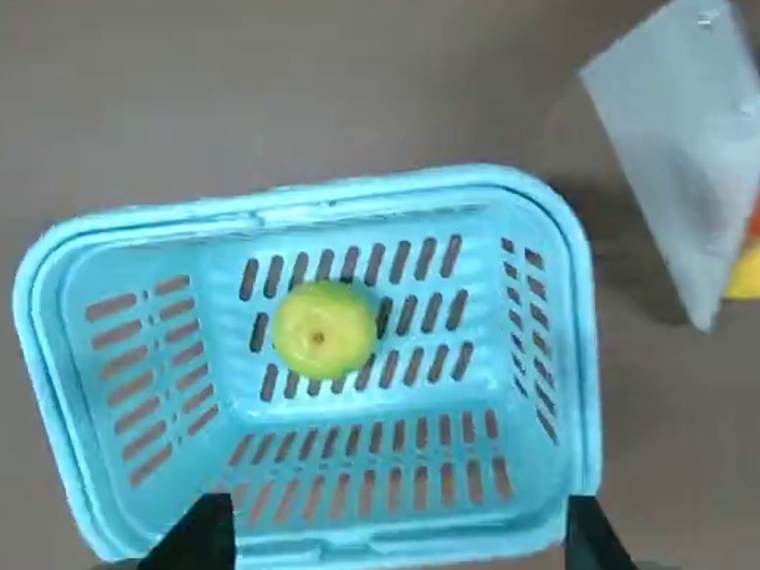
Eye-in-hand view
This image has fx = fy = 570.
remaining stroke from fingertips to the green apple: 28.0 centimetres.
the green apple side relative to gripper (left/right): Left.
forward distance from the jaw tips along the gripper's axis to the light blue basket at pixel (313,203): 15.7 centimetres.
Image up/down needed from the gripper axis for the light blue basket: Up.
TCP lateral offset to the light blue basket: Left: 5.7 centimetres.
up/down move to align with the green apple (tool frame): Up: 0.8 centimetres.
